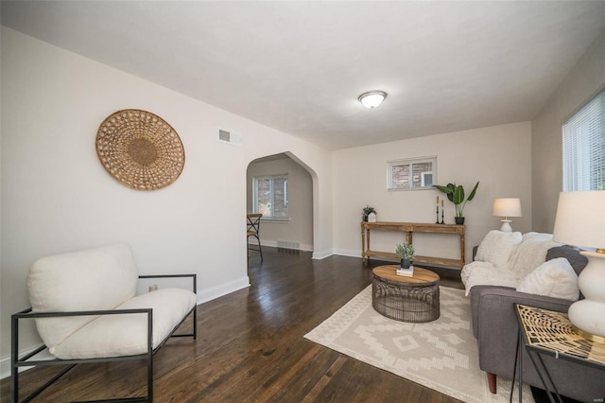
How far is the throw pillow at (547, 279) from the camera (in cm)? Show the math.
Opposite edges: (518, 284), (579, 294)
Actual size ≈ 37.9 cm
Apparent size = √((579 - 518)² + (294 - 284)²) = 62 px
Focal length ≈ 240 px
Distance = focal length · actual size / apparent size = 240 · 37.9 / 62 = 146.7 cm
